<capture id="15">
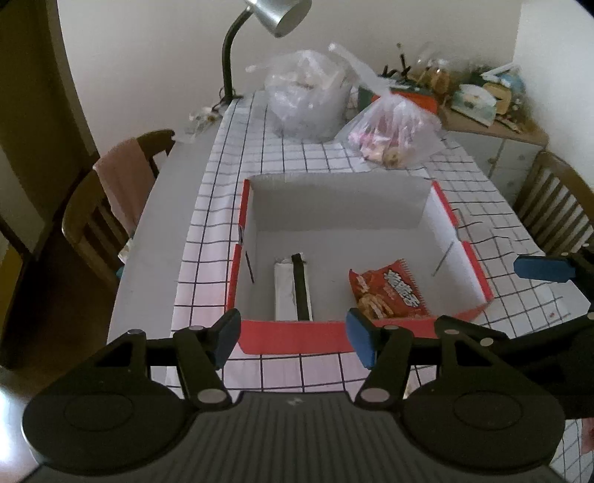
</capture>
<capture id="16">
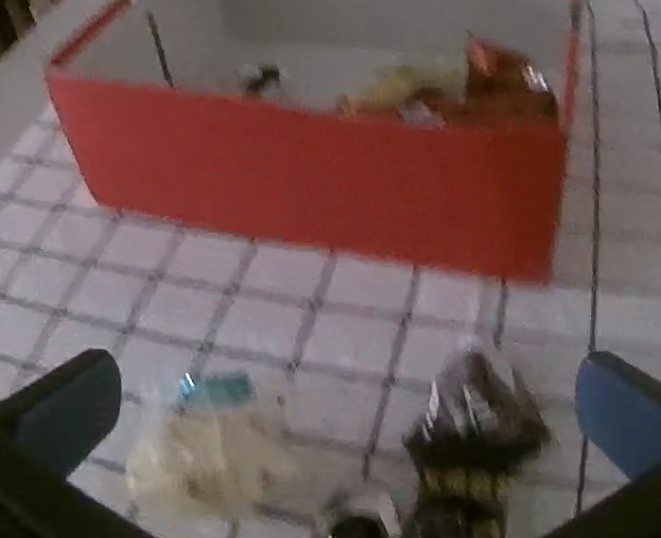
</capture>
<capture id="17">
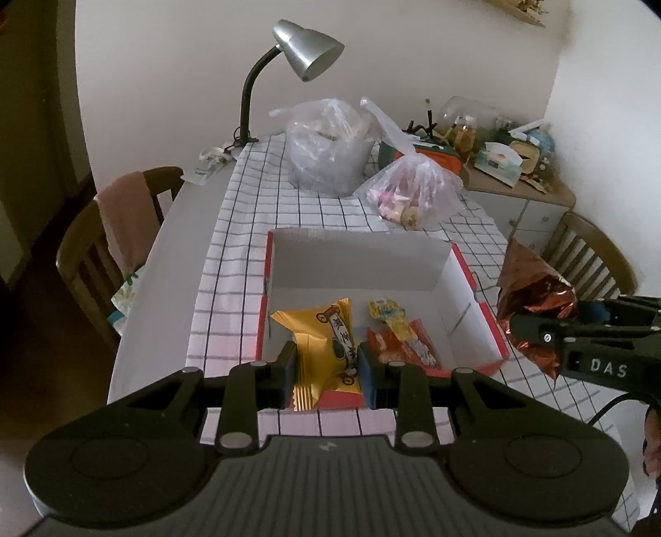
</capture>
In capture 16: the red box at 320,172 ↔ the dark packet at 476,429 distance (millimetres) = 140
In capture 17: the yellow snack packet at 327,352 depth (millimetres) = 139
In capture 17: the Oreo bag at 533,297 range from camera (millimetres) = 161
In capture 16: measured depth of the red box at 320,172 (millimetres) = 334
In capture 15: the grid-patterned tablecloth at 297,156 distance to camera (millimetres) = 595
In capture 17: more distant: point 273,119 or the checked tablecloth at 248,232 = point 273,119
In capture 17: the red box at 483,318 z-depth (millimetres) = 352
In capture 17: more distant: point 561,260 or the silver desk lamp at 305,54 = point 561,260
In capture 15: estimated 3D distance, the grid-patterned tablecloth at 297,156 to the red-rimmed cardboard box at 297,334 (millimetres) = 443
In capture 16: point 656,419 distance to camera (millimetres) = 96
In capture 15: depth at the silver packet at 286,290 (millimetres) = 353
